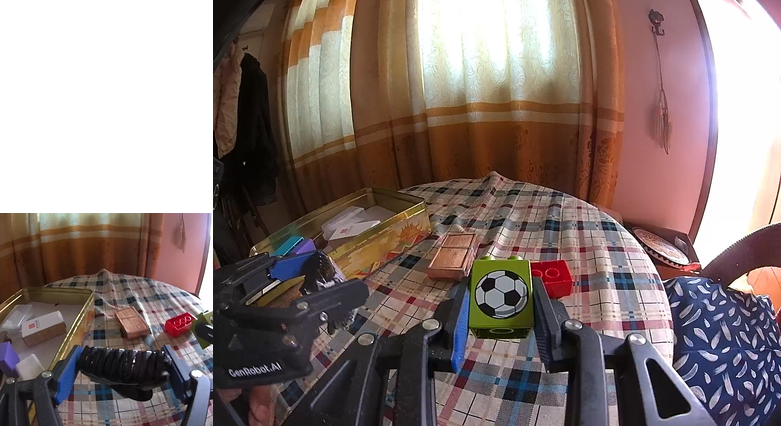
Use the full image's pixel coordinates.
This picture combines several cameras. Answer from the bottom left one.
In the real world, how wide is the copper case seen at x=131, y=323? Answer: 4.5 cm
